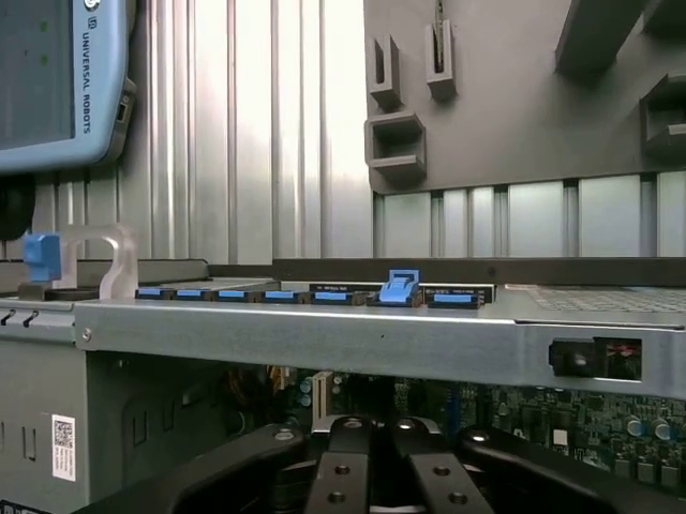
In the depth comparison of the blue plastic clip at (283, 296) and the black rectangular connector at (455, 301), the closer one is the black rectangular connector.
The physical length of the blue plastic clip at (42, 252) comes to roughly 0.023 metres.
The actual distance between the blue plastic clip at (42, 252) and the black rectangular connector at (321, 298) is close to 0.141 metres.
